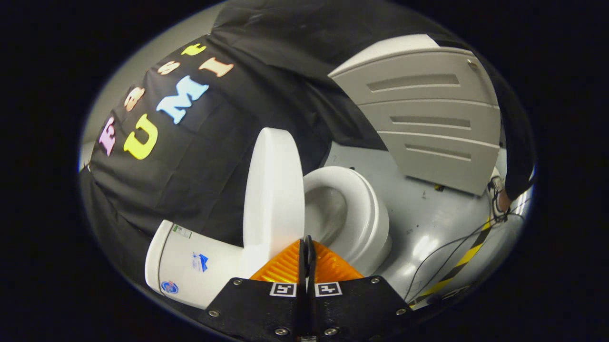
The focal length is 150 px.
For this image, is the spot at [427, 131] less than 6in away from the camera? No.
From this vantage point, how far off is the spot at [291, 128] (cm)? 116.6cm.
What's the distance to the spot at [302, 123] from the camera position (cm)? 121.2cm.
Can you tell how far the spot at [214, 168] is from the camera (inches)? 35.0in.
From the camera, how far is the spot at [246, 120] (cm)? 96.8cm.
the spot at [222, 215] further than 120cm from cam No.
